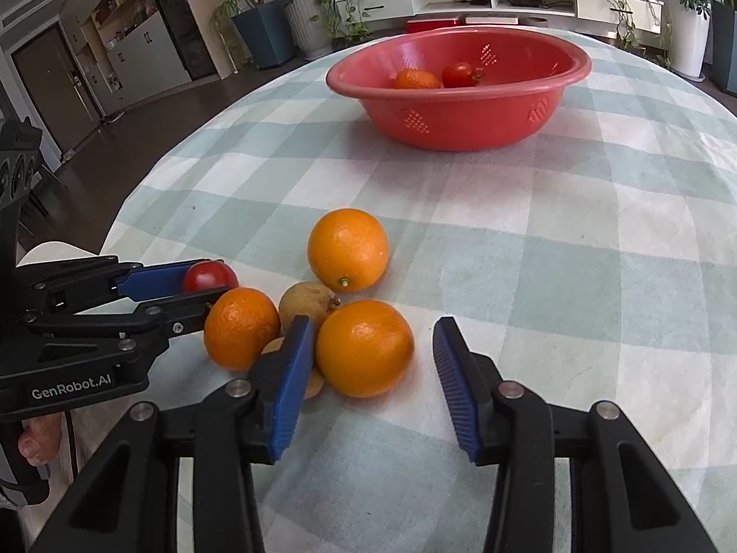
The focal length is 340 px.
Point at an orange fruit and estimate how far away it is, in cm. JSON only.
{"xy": [364, 343], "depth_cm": 11.0}
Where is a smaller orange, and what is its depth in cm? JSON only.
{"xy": [241, 324], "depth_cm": 13.1}
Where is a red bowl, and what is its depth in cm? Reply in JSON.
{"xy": [530, 67], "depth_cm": 24.6}
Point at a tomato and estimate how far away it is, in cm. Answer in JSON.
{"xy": [207, 274], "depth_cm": 16.1}
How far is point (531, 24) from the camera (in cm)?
156.8
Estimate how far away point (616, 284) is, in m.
0.130
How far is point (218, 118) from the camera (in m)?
0.408
